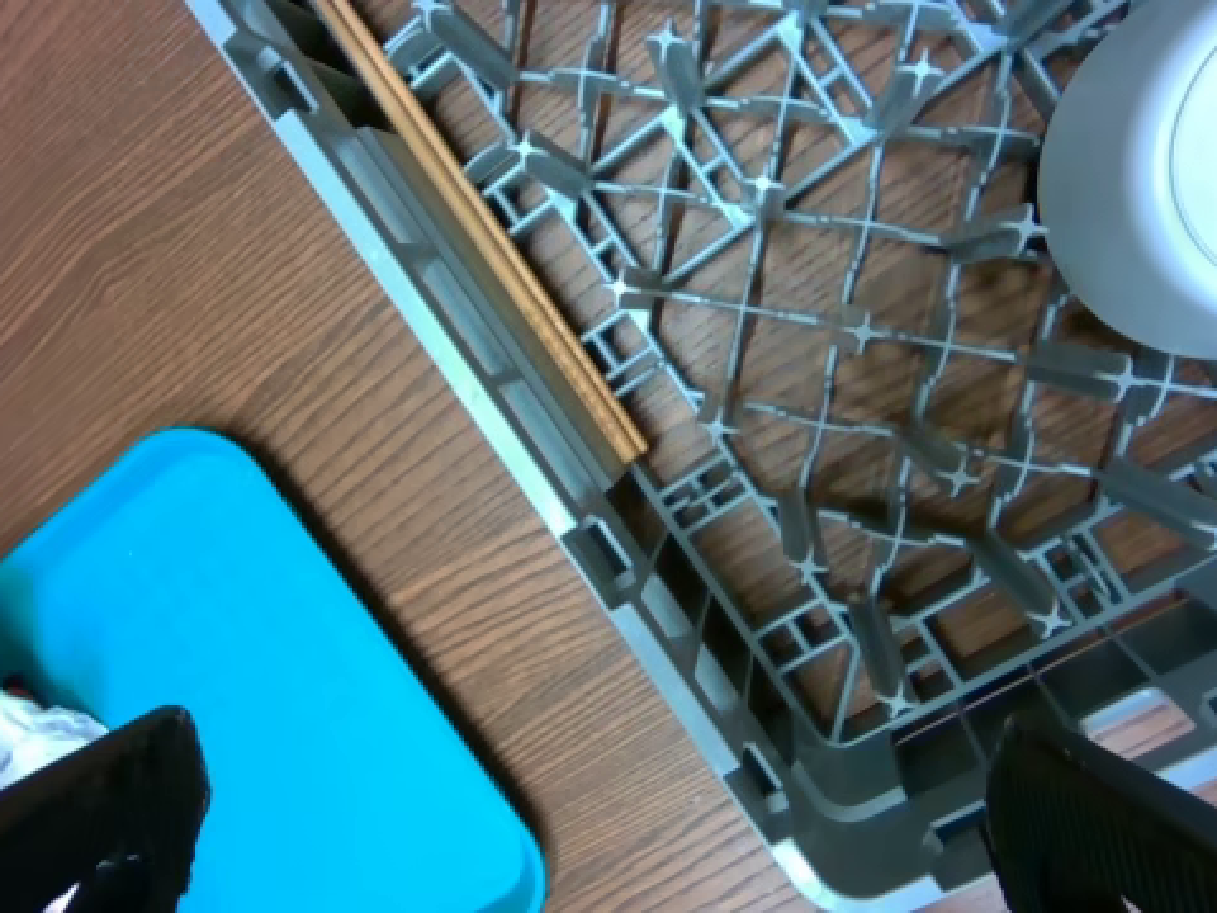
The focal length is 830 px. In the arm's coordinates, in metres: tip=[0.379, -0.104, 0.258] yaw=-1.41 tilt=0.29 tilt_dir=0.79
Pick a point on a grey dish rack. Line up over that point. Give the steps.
Grey dish rack: at (850, 764)
Going straight down, the gripper lands at: (703, 420)
Gap right in the picture ≈ 0.064 m
Gap up in the picture ≈ -0.134 m
Picture right, in the arm's axes = (cos(yaw), sin(yaw)) = (cos(-1.41), sin(-1.41)) = (0.160, -0.987)
Picture up, in the arm's axes = (-sin(yaw), cos(yaw)) = (0.987, 0.160)
Move = gap right × picture right + gap up × picture up = 0.064 × (0.160, -0.987) + (-0.134) × (0.987, 0.160) = (-0.122, -0.085) m
New position = tip + move = (0.379, -0.104) + (-0.122, -0.085) = (0.257, -0.189) m
Distance to move = √((-0.122)² + (-0.085)²) = 0.149 m
Lined up before the move (within 0.02 m)? 0.149 ≥ 0.02, so no
